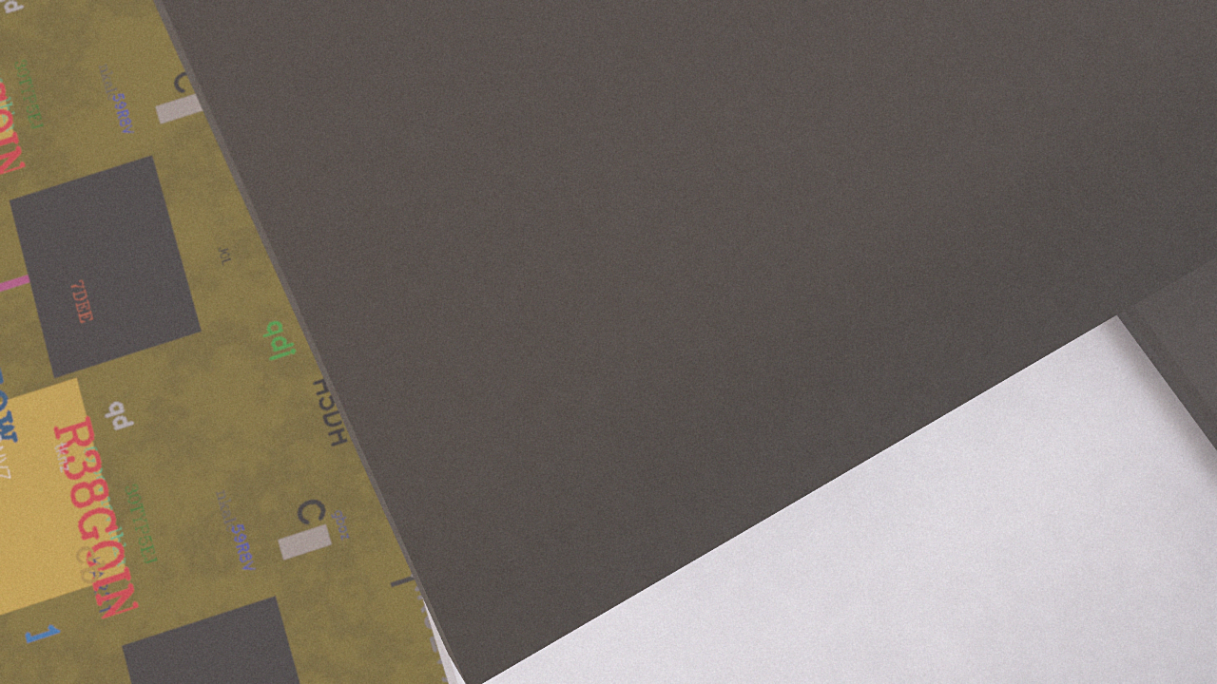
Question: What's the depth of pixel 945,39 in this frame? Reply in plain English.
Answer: 15.0 in from the camera.

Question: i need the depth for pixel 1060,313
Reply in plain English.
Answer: Maybe 19.8 in.

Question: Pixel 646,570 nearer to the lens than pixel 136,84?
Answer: Yes

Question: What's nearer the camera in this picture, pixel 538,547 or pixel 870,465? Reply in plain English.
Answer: Pixel 538,547 is nearer.

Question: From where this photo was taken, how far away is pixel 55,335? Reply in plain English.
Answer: Estimated at 54.5 in.

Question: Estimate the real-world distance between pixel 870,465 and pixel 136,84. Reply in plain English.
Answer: They're about 35.3 in apart.

